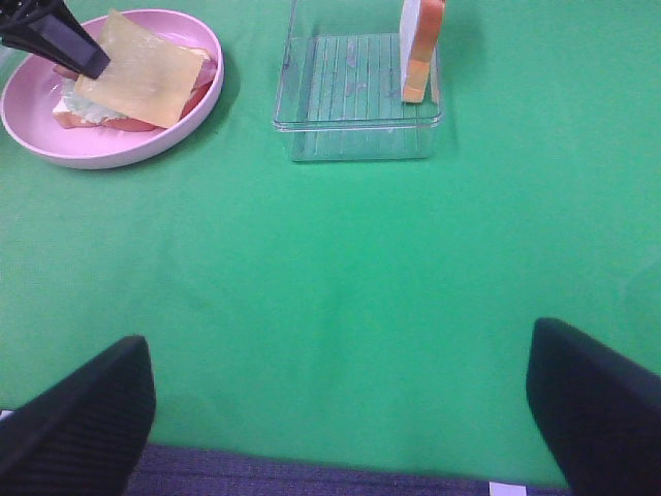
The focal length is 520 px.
(1) I'd like the distance from the camera to the surface at (x=585, y=285).
A: 94.5 cm
B: 34.4 cm
C: 156.6 cm
D: 57.0 cm
Solution: B: 34.4 cm
(2) the depth at the surface at (x=364, y=194)?
A: 136.3 cm
B: 74.4 cm
C: 22.2 cm
D: 40.6 cm
Solution: D: 40.6 cm
(3) Is the surface at (x=42, y=442) farther from the camera than the surface at (x=131, y=131), or is it the other way around?
A: the surface at (x=42, y=442)
B: the surface at (x=131, y=131)
Solution: B: the surface at (x=131, y=131)
(4) Depth estimate for the surface at (x=274, y=436), please.
A: 61.4 cm
B: 31.1 cm
C: 121.4 cm
D: 240.1 cm
Solution: B: 31.1 cm
(5) Please determine how far apart the surface at (x=42, y=442) and the surface at (x=274, y=436) are.
A: 44.4 cm
B: 25.0 cm
Solution: B: 25.0 cm
(6) What's the depth of the surface at (x=358, y=186) in this frame?
A: 41.1 cm
B: 79.8 cm
Solution: A: 41.1 cm
